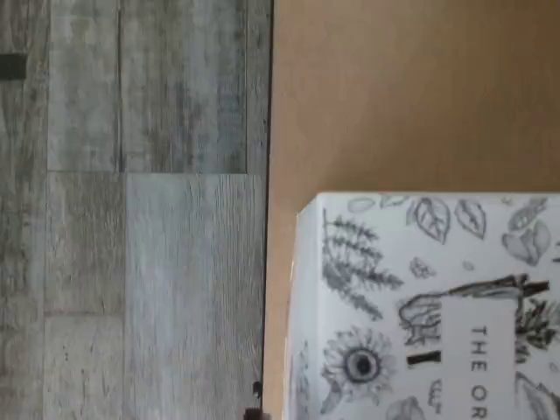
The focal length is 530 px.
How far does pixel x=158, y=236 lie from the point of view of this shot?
Roughly 14.2 inches from the viewpoint.

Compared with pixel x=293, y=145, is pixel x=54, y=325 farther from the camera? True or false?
true

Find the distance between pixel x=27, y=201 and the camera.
I'd say 14.1 inches.

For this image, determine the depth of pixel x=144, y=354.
14.1 inches from the camera.

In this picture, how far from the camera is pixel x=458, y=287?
It's 4.2 inches away.

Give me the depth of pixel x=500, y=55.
Maybe 11.6 inches.

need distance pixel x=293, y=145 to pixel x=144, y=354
Looks like 7.1 inches.

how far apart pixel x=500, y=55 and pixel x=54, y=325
12.8 inches or so.

